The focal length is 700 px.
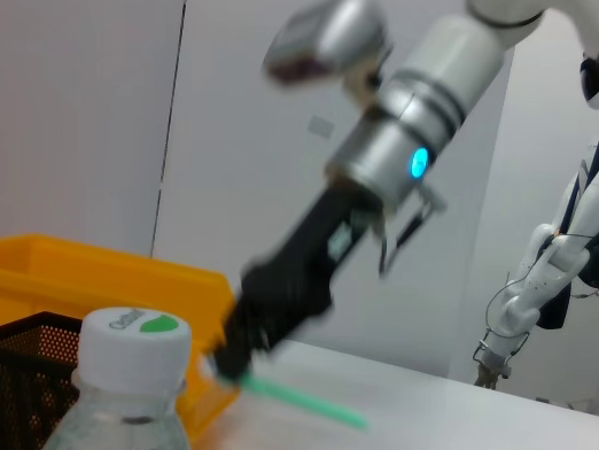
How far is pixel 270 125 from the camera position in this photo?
82.9 centimetres

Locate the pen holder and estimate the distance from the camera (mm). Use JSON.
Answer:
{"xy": [4, 394], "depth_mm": 360}

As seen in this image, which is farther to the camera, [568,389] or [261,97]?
[568,389]

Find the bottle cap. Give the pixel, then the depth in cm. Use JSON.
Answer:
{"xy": [135, 340], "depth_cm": 18.9}

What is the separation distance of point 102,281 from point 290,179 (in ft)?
1.03

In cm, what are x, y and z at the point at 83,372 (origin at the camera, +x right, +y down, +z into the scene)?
(-6.1, 4.1, 19.6)

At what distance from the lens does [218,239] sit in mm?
854

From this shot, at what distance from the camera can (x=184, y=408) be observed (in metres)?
0.45

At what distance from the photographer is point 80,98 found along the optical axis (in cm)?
67.7

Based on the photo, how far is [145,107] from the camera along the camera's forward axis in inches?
31.50

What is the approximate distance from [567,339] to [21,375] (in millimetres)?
1999

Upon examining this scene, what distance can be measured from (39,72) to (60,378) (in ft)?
1.15

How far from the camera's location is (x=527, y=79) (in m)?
2.25

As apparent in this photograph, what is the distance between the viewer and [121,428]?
0.636ft

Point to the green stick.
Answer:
(302, 396)

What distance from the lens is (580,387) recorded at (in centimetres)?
207.6

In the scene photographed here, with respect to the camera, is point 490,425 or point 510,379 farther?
point 510,379

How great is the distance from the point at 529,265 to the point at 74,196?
141.4 centimetres

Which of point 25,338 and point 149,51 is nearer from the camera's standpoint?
point 25,338

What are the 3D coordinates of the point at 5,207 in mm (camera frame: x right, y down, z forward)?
(-251, -15, 601)
